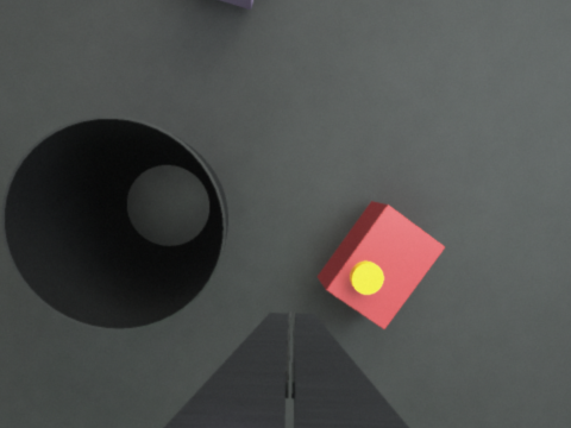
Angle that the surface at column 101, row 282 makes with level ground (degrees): 86°
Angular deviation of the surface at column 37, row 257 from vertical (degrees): 1°
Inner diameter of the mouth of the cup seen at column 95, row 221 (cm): 9.0 centimetres
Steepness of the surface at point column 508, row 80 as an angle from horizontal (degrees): 0°
